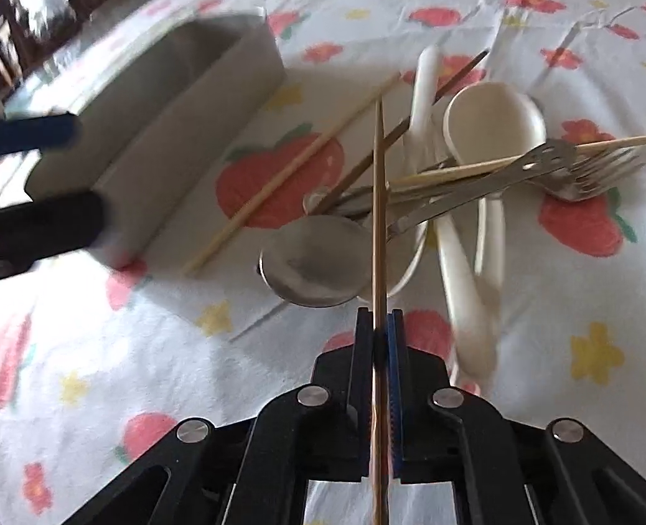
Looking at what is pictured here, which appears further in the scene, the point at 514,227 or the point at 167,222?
the point at 167,222

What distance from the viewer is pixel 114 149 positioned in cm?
28.6

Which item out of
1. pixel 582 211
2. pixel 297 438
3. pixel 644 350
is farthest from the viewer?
pixel 582 211

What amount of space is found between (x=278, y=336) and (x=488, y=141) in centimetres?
14.2

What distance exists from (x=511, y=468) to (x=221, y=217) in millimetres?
194

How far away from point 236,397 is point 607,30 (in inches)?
16.10

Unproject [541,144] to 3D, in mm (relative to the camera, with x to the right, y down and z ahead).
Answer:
(110, -59, 166)

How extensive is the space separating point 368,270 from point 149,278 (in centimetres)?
13.2

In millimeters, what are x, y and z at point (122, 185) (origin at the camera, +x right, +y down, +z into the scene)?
(-112, -39, 189)

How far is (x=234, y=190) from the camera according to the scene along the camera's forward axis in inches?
8.85

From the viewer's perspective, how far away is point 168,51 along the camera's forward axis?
0.953ft

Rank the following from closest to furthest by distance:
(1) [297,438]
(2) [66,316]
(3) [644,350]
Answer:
(1) [297,438], (3) [644,350], (2) [66,316]

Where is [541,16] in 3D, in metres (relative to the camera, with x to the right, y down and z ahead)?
(0.196, -0.227, 0.258)

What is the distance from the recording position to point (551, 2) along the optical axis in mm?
271

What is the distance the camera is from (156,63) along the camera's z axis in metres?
0.287

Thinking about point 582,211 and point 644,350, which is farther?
point 582,211

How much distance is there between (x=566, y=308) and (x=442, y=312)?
55 mm

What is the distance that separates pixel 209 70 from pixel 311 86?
0.274 feet

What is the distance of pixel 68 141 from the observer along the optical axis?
0.405 feet

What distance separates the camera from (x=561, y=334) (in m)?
0.136

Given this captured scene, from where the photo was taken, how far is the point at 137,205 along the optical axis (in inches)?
7.95

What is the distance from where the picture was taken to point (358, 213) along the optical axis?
0.183 m
